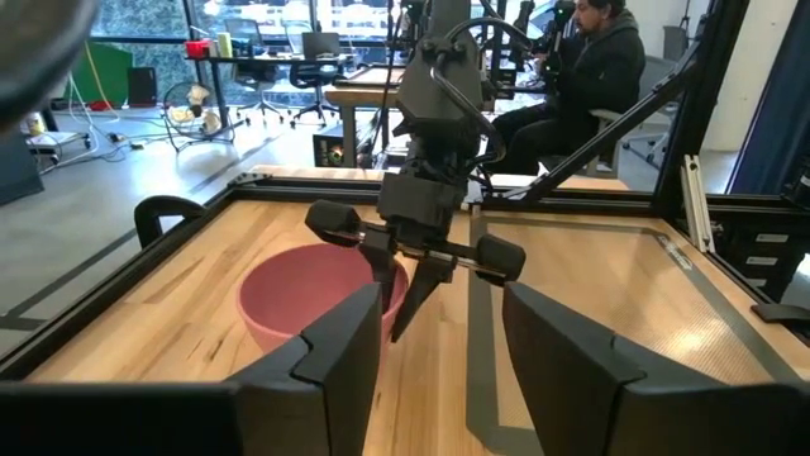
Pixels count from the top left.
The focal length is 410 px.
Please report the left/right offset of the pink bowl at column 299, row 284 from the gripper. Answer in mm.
That's 119 millimetres left.
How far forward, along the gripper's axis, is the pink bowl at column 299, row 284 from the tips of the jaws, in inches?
That'd be 11 inches.
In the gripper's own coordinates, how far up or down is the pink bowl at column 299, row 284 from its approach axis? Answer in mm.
It's 132 millimetres down in the gripper's frame.
